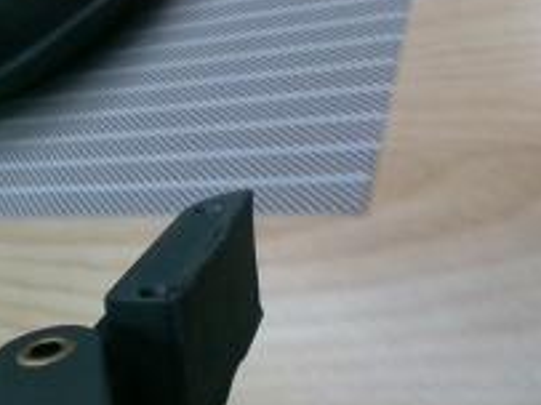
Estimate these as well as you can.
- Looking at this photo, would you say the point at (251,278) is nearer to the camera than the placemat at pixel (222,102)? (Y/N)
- Y.
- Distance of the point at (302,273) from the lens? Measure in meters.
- ~0.169 meters.
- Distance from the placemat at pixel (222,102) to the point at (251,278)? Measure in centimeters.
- ~14.2 centimeters.
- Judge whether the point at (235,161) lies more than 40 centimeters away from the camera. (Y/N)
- N.
